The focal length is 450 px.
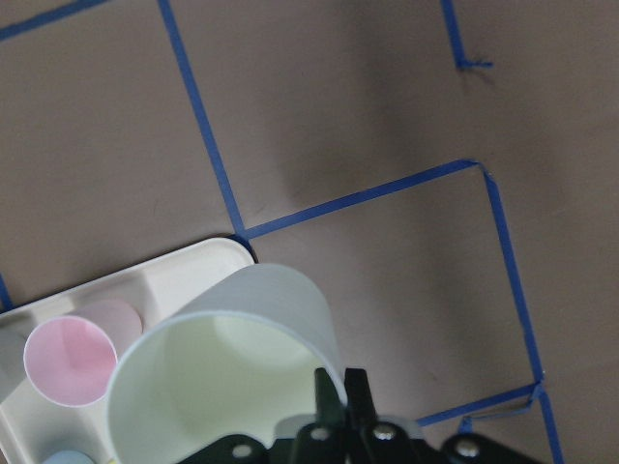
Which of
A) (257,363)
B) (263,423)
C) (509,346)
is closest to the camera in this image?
(263,423)

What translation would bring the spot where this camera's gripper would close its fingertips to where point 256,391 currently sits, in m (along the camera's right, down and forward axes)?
(-0.038, 0.014, 0.044)

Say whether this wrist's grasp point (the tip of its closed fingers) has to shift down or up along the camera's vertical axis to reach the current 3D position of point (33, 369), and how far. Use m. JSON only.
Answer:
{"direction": "down", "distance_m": 0.054}

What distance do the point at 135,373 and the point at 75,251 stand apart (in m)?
0.319

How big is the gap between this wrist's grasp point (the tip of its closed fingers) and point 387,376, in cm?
31.0

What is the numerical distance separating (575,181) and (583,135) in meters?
0.042

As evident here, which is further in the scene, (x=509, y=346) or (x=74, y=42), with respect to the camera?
(x=509, y=346)

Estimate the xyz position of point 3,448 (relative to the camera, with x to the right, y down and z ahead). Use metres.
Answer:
(-0.311, 0.216, 0.449)

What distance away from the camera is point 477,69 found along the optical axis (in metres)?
0.407

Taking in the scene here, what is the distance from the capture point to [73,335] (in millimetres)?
409

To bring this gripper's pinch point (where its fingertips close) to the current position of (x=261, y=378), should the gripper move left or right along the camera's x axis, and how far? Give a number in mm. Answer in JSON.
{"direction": "left", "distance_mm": 36}

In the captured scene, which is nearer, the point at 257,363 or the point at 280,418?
the point at 280,418

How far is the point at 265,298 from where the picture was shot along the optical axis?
0.527 ft

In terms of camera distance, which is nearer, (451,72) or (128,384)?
(128,384)

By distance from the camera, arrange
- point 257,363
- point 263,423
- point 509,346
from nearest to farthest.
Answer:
point 263,423 → point 257,363 → point 509,346

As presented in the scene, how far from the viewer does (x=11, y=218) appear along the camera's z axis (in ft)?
1.392

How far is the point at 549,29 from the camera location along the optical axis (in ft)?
1.321

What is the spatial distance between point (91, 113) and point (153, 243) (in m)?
0.131

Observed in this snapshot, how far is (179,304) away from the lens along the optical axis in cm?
43.7

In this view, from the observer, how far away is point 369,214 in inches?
16.80

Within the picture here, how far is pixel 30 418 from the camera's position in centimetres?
45.0

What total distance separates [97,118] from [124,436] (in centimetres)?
34.2

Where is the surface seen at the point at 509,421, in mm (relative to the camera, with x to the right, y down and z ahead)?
(202, 193, 459)

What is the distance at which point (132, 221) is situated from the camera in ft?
1.397

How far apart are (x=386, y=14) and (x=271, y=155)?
0.530 ft

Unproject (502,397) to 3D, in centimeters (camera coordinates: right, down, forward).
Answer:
(19.3, 16.7, 45.5)

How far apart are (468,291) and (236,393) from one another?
0.302 metres
